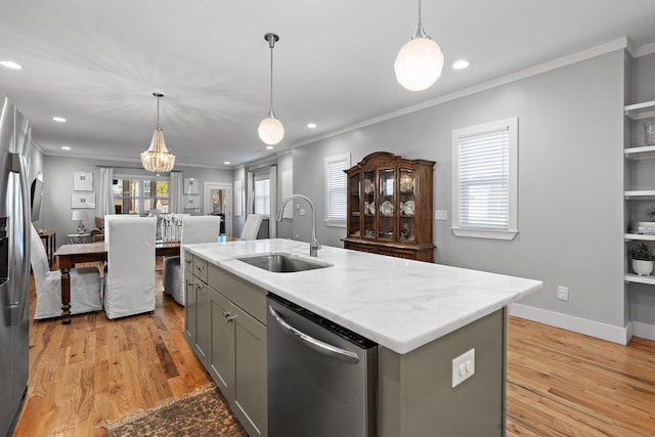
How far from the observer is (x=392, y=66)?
3186 mm

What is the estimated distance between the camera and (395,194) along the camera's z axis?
13.6 feet

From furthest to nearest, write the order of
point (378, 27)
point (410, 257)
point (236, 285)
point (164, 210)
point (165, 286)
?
point (164, 210)
point (165, 286)
point (410, 257)
point (378, 27)
point (236, 285)

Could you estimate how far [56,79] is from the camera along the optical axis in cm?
338

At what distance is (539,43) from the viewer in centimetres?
273

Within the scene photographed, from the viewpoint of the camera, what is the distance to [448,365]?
0.97 m

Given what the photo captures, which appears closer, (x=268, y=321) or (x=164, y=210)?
(x=268, y=321)

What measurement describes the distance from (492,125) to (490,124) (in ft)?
0.09

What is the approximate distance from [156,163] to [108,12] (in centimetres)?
228

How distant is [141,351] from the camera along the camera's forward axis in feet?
8.86

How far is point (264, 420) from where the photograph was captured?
1.45 meters

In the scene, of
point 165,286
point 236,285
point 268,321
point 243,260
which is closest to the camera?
point 268,321

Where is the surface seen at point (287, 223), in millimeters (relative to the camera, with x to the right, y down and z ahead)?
(-944, 119, 7531)

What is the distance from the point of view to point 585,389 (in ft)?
6.76

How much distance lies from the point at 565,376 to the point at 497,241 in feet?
5.05

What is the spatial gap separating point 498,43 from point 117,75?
11.9ft

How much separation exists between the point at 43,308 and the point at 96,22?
9.56 ft

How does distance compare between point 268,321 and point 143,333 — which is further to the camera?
point 143,333

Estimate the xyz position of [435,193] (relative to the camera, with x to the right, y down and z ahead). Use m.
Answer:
(1.37, -0.31, 4.08)

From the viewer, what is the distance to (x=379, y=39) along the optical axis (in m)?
2.69

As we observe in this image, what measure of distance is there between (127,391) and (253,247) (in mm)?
1242

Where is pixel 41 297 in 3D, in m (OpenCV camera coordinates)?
(-3.02, 0.83, 3.41)
